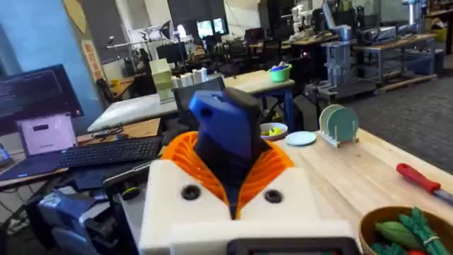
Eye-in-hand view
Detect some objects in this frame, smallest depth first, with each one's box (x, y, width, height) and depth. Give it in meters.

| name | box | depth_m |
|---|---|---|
| green vegetable | [399, 208, 51, 47] | 0.408 |
| green vegetable | [375, 222, 48, 28] | 0.419 |
| brown wooden bowl | [359, 206, 94, 49] | 0.436 |
| red handled knife | [396, 164, 57, 41] | 0.646 |
| green plate | [327, 107, 32, 35] | 0.872 |
| green plate | [319, 104, 25, 30] | 0.904 |
| white plate | [285, 131, 31, 15] | 0.968 |
| black keyboard | [57, 137, 105, 31] | 1.119 |
| white bowl | [260, 123, 28, 19] | 1.157 |
| laptop | [0, 113, 76, 68] | 1.635 |
| black computer monitor | [0, 64, 84, 71] | 1.706 |
| green plastic bowl | [268, 64, 24, 19] | 2.408 |
| black computer monitor | [156, 42, 32, 21] | 4.935 |
| black computer monitor | [244, 28, 21, 16] | 5.653 |
| black computer monitor | [197, 21, 17, 18] | 5.681 |
| black computer monitor | [212, 18, 17, 17] | 5.733 |

